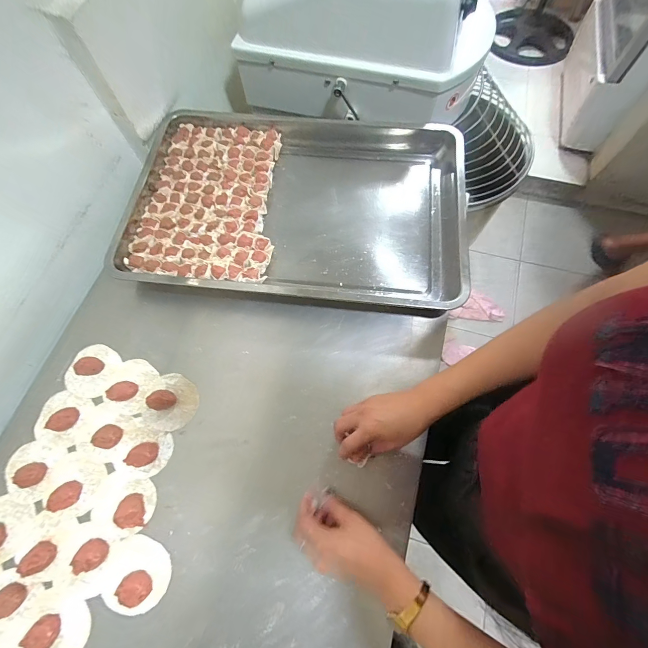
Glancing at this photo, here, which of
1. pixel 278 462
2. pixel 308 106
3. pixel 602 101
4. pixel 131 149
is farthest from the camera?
pixel 602 101

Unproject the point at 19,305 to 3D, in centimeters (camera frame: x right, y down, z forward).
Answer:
(-48.5, -2.9, 52.7)

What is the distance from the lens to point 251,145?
64.4cm

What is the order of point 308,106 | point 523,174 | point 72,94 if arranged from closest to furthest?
point 72,94
point 308,106
point 523,174

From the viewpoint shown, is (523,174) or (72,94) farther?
(523,174)

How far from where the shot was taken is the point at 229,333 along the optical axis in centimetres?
53.5

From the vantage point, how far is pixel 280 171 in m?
0.661

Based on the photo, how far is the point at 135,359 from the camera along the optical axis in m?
0.528

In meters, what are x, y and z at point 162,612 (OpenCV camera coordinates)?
(-0.199, 0.355, 0.407)

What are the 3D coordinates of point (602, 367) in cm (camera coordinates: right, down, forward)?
(14.8, 2.3, 17.6)

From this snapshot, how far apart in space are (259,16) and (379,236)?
64.0 centimetres

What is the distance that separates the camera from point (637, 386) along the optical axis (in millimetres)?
161

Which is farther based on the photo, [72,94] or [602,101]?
[602,101]

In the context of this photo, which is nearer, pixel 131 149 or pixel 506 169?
pixel 131 149

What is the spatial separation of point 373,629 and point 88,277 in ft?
2.264

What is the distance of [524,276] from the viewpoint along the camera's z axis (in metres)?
1.362

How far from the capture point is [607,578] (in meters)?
0.141

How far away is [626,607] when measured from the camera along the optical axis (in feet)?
0.440

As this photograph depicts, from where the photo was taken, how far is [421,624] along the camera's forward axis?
12.36 inches

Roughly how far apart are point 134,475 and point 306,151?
2.104ft

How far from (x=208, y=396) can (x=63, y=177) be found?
437 millimetres

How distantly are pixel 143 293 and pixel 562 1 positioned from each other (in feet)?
8.002

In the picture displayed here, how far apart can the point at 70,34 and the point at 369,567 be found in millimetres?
806
